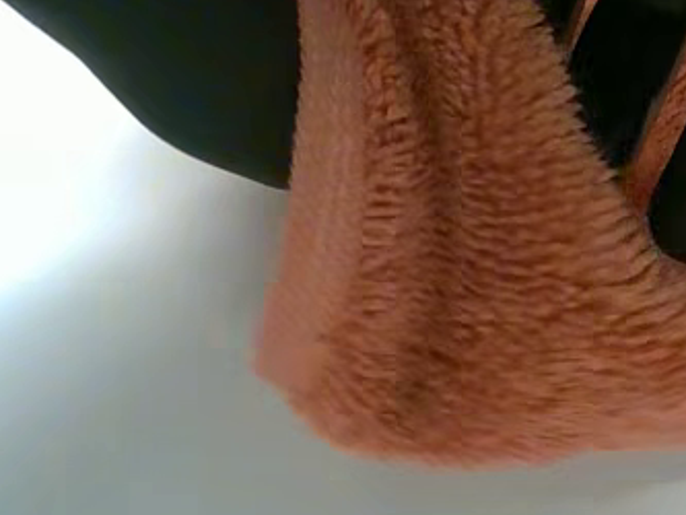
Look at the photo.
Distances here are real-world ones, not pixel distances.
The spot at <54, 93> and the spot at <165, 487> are 4.8 inches apart.
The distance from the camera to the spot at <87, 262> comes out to 9.2 inches.
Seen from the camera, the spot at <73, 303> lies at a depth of 9.0 inches.
